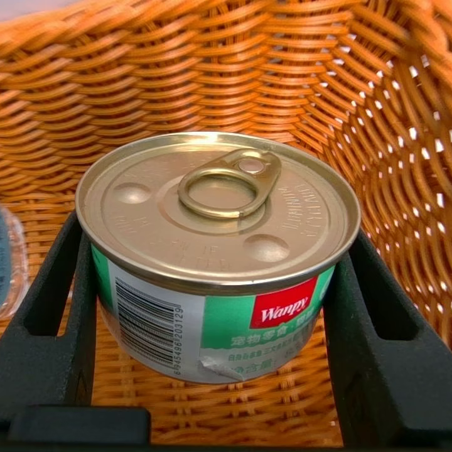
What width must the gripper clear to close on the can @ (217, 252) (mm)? About 67 mm.
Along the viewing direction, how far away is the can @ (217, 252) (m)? About 0.090 m.
